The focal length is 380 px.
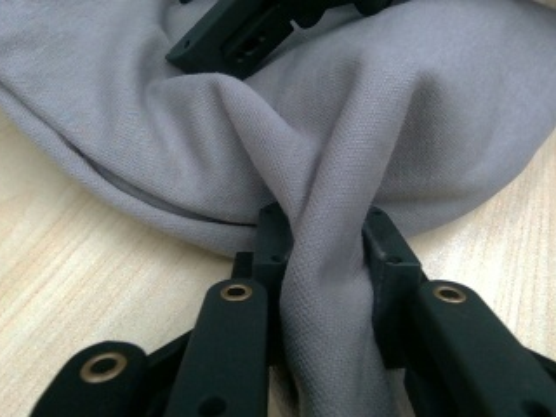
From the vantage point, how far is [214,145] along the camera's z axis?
9.6 centimetres

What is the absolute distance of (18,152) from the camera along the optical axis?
13.5 centimetres

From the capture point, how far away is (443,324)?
62 millimetres

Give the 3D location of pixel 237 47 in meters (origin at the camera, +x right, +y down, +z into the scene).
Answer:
(-0.012, -0.047, 0.109)

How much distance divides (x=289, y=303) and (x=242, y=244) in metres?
0.025

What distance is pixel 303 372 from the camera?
0.070 m

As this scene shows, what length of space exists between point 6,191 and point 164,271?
0.206ft

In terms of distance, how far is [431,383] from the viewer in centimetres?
6.4

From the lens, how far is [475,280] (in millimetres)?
112

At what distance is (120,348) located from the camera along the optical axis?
62mm

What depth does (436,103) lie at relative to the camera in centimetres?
8.5

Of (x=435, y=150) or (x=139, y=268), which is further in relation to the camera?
(x=139, y=268)

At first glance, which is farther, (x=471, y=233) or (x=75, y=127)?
(x=471, y=233)

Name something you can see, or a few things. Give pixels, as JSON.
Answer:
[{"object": "cloth", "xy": [403, 112]}]

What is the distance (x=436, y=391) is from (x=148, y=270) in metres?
0.083

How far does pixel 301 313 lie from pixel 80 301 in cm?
6.9

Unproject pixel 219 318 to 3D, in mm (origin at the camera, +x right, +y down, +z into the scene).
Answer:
(-10, 19, 64)

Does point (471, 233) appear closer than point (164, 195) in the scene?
No
